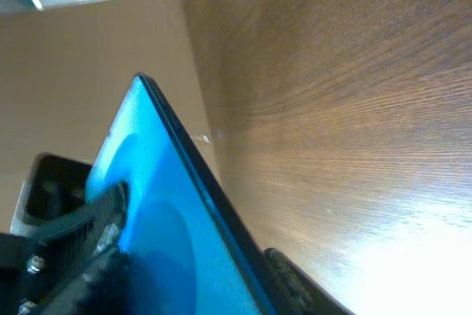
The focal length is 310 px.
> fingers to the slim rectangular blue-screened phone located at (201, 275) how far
1.0 inches.
